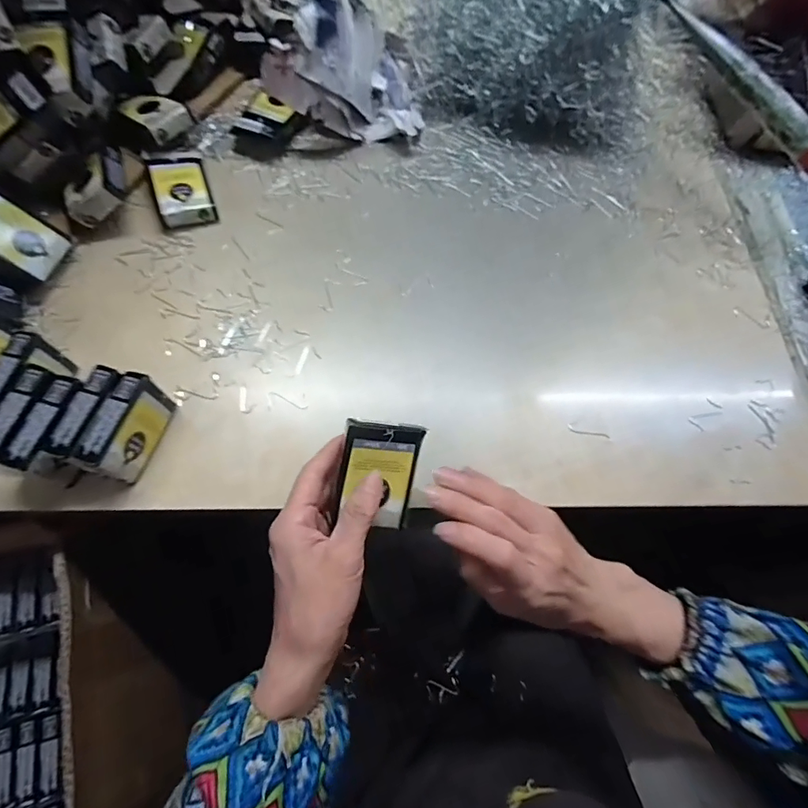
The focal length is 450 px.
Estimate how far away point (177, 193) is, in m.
0.45
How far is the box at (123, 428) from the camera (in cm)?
34.8
